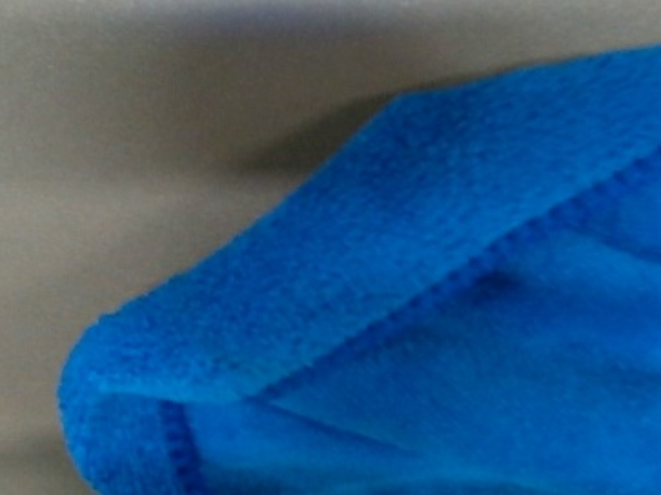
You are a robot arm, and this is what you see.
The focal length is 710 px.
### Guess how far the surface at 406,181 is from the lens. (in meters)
0.127 meters

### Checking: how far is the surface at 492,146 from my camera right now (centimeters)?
12.5 centimeters

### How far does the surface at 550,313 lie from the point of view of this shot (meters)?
0.140 meters

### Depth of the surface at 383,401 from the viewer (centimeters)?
13.7 centimeters

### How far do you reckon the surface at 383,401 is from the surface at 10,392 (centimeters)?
8.5 centimeters

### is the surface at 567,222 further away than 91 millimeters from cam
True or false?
true

